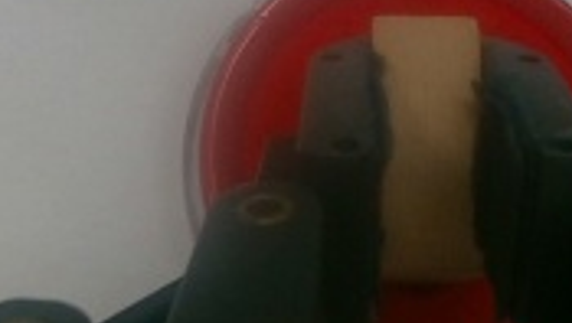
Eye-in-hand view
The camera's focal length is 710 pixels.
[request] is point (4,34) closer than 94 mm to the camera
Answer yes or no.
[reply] No.
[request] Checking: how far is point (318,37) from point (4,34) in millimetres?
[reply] 59 mm.
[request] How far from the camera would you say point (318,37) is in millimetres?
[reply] 120 mm.
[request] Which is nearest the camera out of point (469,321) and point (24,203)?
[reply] Point (469,321).
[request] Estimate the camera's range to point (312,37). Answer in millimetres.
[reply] 120 mm.
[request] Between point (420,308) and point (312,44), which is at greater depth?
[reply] Point (312,44).
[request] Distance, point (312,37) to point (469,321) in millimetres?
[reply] 52 mm.
